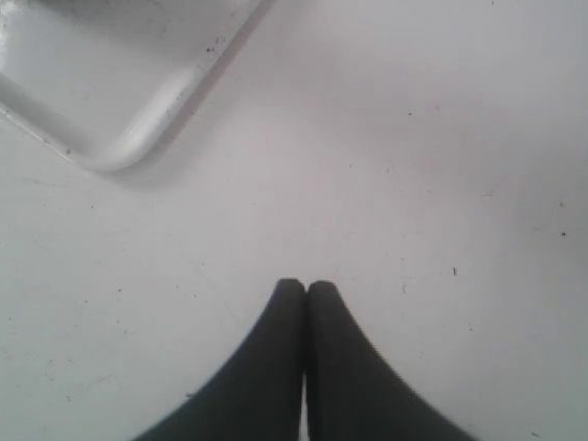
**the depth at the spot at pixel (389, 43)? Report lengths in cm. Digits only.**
31.7

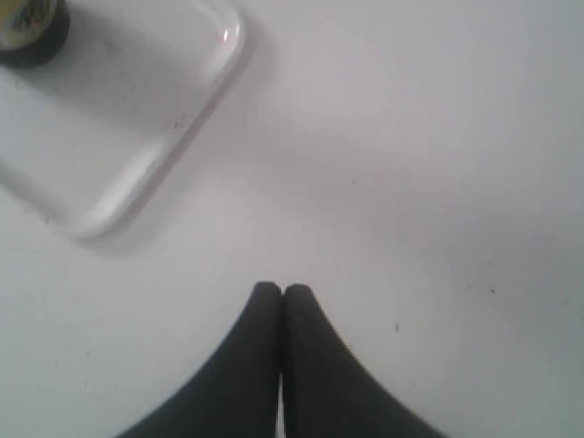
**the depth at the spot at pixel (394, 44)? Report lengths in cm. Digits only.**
37.3

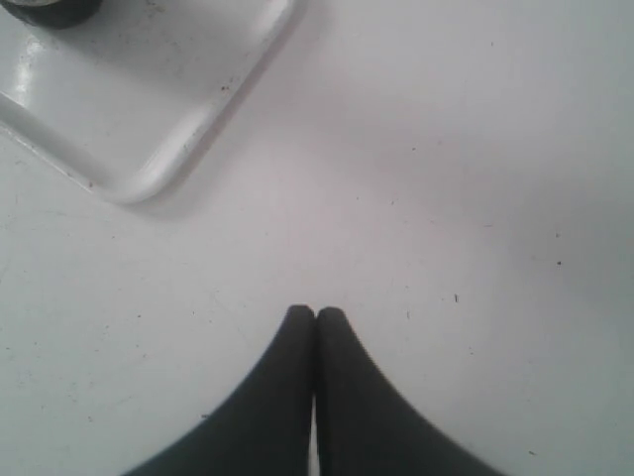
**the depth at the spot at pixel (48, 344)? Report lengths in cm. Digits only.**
29.3

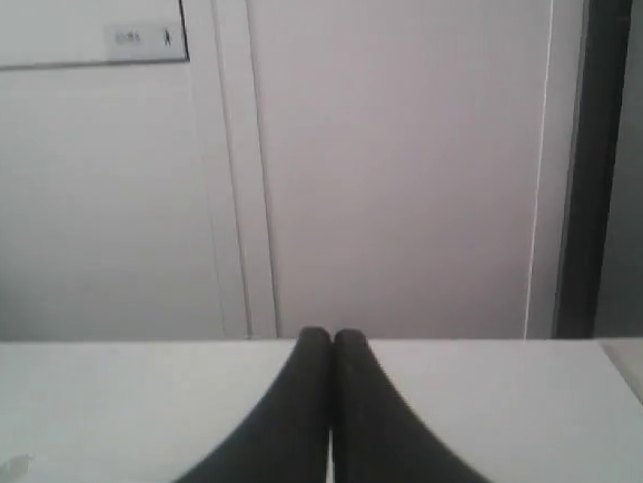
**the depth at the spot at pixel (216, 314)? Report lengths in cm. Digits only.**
103.4

